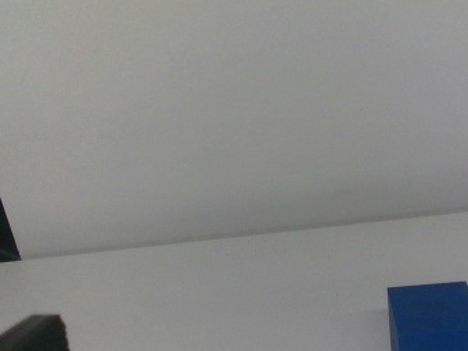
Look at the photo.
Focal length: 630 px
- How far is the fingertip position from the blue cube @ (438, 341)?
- 251 millimeters.
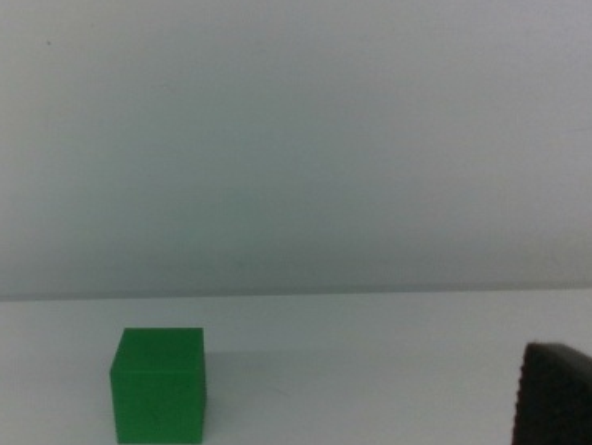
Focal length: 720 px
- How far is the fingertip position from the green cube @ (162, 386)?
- 301 millimeters.
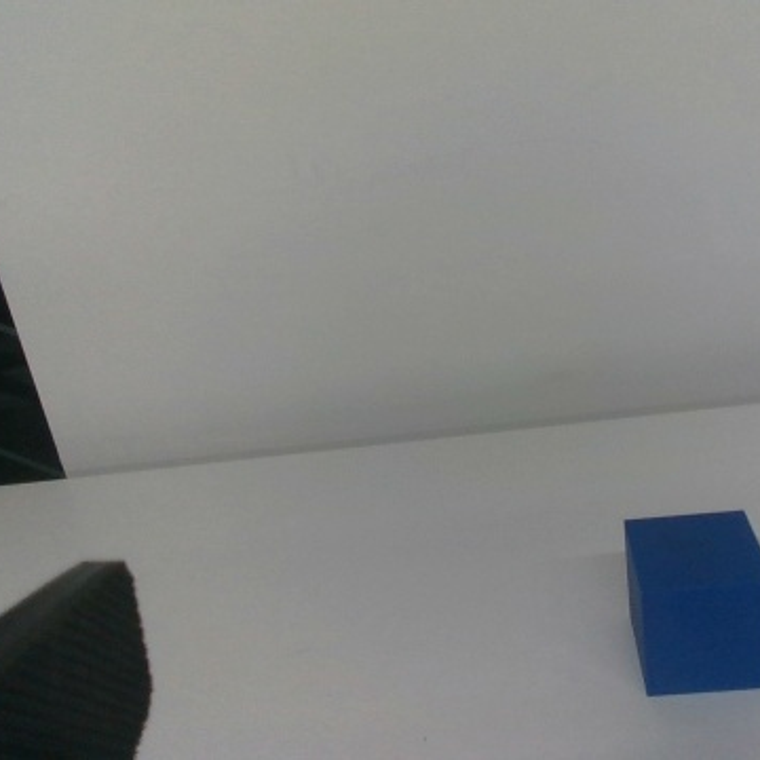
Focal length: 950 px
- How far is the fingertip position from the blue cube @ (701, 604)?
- 252 millimeters.
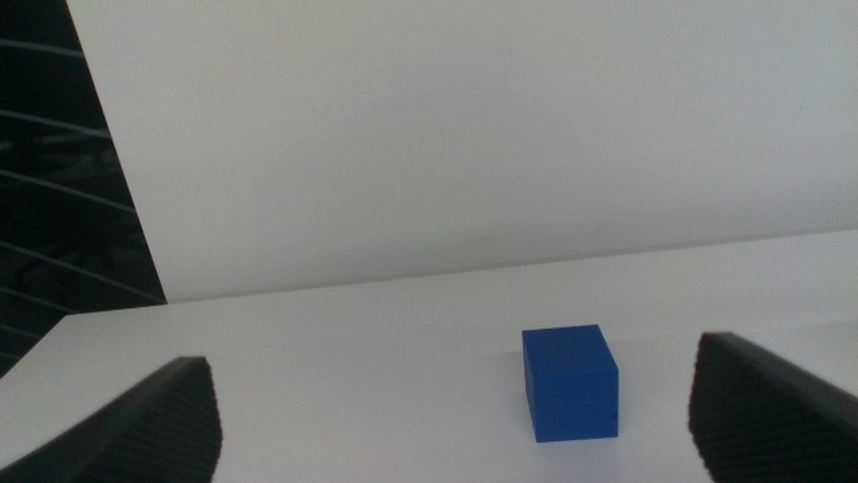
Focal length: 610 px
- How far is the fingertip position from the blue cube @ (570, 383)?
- 251 millimeters.
